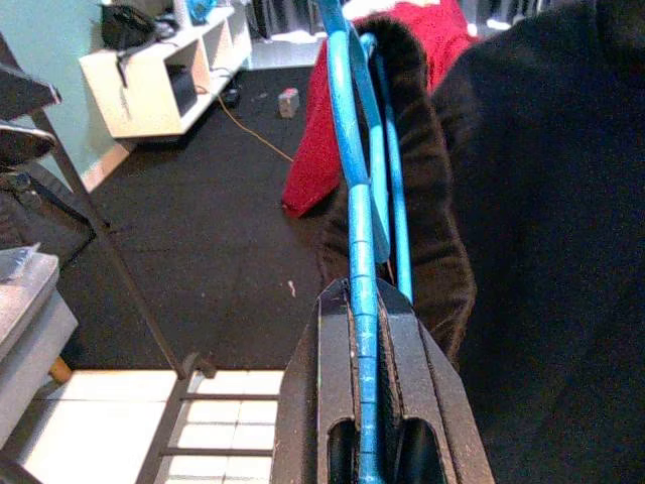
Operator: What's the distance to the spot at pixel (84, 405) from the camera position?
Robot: around 97.3 centimeters
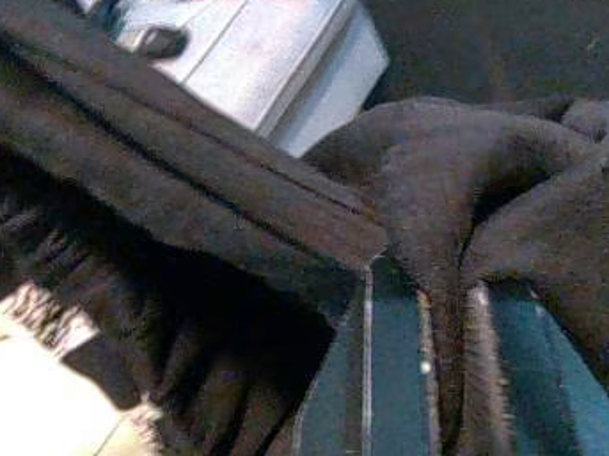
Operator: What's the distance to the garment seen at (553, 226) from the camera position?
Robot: around 9.7 centimeters
